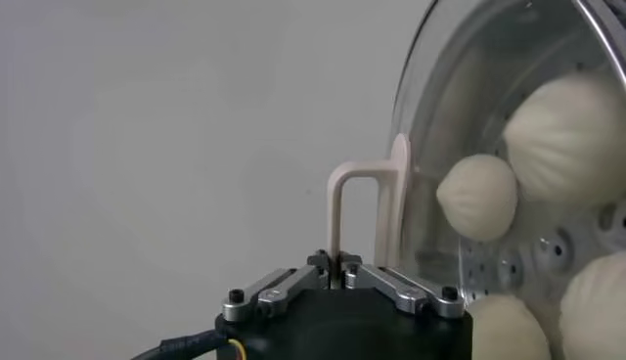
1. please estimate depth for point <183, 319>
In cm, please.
The depth is 61.6 centimetres.
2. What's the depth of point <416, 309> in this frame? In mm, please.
That's 150 millimetres.
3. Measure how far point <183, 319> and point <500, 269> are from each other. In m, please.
roughly 0.571 metres
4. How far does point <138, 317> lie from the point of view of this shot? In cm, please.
61.5 centimetres.
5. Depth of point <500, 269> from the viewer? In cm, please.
I'd say 26.8 centimetres.
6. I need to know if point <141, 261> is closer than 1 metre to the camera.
yes
